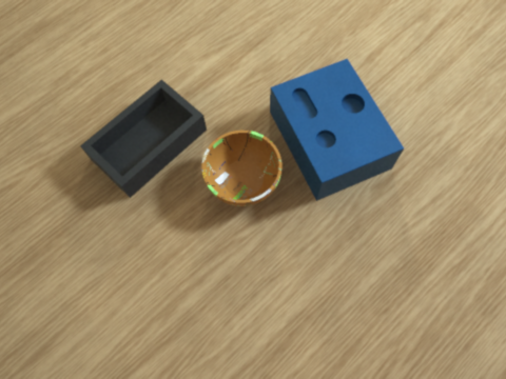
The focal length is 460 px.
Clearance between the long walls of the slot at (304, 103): 17 millimetres
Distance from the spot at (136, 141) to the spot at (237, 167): 121 millimetres
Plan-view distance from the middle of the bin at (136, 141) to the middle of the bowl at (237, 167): 119 millimetres
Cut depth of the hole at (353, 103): 9 millimetres
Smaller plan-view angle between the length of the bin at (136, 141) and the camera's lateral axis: 46 deg
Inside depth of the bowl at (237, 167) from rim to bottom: 34 millimetres
